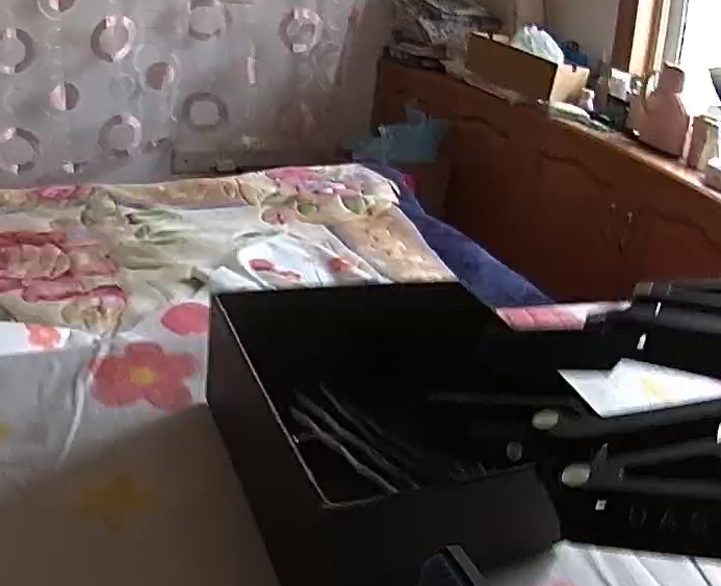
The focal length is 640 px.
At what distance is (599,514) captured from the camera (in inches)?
5.41

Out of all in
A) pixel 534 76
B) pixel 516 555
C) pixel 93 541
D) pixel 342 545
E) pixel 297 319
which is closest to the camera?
pixel 342 545

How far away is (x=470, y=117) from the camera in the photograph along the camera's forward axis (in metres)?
1.95

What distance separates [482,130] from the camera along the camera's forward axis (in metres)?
1.91

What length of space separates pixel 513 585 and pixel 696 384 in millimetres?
265

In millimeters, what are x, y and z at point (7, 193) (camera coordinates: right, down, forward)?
(-704, -225, 1160)

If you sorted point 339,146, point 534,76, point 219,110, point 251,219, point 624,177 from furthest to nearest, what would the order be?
point 339,146 → point 219,110 → point 534,76 → point 624,177 → point 251,219

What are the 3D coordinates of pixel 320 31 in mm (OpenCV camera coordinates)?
(-90, -894, 2077)

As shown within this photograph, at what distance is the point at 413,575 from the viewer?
8.16 inches

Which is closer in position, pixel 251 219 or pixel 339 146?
pixel 251 219

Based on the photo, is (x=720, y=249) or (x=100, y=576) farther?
(x=720, y=249)

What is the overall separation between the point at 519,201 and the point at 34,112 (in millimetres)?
1459

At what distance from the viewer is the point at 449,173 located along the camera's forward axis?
80.54 inches

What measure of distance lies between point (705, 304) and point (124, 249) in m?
0.97

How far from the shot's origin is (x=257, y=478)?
0.22 meters

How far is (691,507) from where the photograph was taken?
4.94 inches

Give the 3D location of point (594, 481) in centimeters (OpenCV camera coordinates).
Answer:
(5.7, 4.1, 13.9)

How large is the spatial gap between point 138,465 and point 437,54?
2099 millimetres

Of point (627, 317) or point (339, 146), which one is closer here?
point (627, 317)

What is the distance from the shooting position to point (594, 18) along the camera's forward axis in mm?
1937

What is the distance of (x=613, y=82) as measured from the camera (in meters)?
1.82

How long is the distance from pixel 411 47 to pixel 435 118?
1.105 ft

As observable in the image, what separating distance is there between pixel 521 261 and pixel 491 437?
1.71 meters
